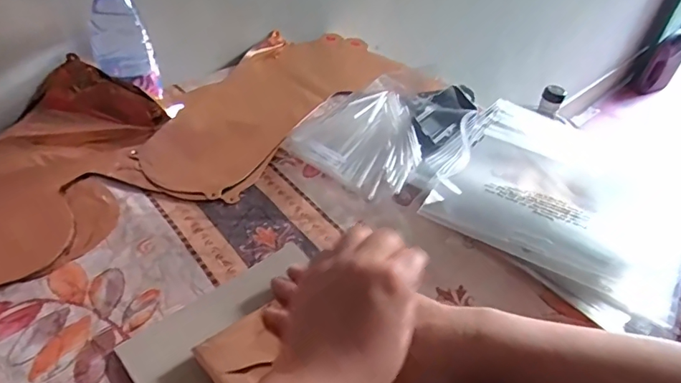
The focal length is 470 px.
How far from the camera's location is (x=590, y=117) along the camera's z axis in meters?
2.016

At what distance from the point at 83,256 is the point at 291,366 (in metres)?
0.255

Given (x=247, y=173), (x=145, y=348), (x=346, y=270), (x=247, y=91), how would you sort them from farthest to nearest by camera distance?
(x=247, y=91)
(x=247, y=173)
(x=145, y=348)
(x=346, y=270)

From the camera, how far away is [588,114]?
6.537 feet

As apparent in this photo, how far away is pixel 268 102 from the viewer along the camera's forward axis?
1.914ft

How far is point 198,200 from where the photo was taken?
460mm

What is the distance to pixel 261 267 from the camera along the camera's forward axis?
1.336 ft

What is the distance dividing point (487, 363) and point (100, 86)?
18.50 inches

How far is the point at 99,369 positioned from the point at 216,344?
0.082 m

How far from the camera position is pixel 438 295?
1.322 ft

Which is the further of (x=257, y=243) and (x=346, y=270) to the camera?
(x=257, y=243)

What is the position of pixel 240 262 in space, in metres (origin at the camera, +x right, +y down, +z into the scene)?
(-0.088, 0.063, 0.411)

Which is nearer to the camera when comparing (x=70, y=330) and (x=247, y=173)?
(x=70, y=330)

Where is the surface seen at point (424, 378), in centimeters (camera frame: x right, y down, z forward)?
(5.8, 12.9, 32.4)

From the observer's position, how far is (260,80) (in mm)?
627

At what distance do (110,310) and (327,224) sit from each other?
0.646 ft

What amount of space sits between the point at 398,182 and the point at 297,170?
0.110 meters

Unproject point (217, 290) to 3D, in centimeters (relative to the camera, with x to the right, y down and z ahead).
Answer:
(-10.2, 8.2, 38.9)

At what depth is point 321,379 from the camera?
0.242m

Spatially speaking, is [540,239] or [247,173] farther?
[247,173]

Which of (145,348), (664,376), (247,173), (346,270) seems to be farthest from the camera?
(247,173)

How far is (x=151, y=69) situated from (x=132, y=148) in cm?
9.5

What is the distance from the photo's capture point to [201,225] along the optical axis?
43.7 cm
